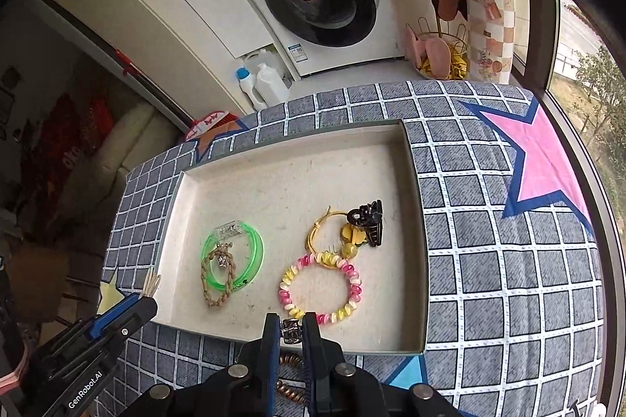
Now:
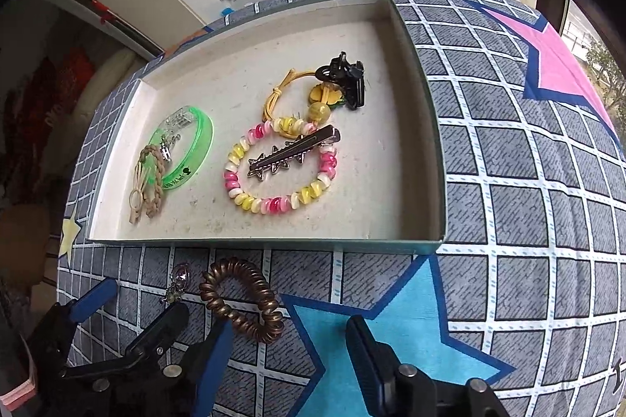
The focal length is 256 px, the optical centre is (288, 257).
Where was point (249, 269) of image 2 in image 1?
[300, 360]
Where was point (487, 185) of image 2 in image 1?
[462, 300]
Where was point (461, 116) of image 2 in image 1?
[450, 246]
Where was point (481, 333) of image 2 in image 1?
[451, 396]
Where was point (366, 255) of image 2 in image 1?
[377, 356]
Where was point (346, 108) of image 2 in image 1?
[368, 245]
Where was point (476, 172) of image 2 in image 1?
[455, 292]
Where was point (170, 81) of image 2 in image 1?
[212, 177]
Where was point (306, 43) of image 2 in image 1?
[335, 169]
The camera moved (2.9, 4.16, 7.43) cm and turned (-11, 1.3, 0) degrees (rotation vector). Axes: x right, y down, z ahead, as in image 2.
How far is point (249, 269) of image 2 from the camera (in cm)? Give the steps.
Match in image 1: (300, 360)
Lens distortion: too large to triangulate
Depth: about 14.7 cm
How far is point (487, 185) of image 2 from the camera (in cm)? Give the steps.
Match in image 1: (462, 300)
Lens distortion: too large to triangulate
Depth: about 10.5 cm
